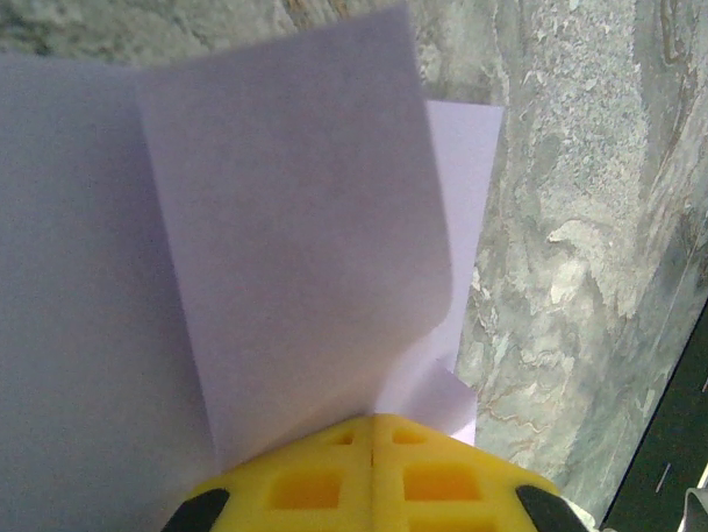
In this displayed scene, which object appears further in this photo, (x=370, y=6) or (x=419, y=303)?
(x=419, y=303)

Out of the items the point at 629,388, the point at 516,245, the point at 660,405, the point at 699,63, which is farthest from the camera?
the point at 660,405

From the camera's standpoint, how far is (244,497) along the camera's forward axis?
0.202 feet

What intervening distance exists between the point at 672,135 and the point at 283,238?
0.17 metres

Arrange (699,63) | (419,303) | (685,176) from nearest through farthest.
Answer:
(419,303) → (699,63) → (685,176)

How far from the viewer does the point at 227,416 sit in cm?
6.7

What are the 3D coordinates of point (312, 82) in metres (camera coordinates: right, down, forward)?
(-0.005, -0.024, 0.059)

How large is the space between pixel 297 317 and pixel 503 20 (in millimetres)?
66

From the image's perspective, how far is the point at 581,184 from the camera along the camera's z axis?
5.03 inches

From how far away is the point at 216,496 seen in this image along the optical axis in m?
0.06

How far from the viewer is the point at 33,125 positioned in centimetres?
4.3

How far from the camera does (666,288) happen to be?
24.2 cm

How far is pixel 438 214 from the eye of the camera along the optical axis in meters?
0.09

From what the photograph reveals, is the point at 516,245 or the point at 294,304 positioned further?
the point at 516,245

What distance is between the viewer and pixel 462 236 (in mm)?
95

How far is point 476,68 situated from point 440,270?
0.04 meters

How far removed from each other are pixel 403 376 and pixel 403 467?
2.7 cm

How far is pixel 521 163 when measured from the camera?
10.2cm

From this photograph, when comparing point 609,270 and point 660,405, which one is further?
point 660,405

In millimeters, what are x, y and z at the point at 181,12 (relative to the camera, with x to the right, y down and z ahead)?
(-18, -27, 48)

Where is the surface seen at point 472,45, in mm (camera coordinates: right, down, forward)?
(21, -39, 80)

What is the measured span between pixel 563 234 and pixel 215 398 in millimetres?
106

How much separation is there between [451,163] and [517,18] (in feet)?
0.10
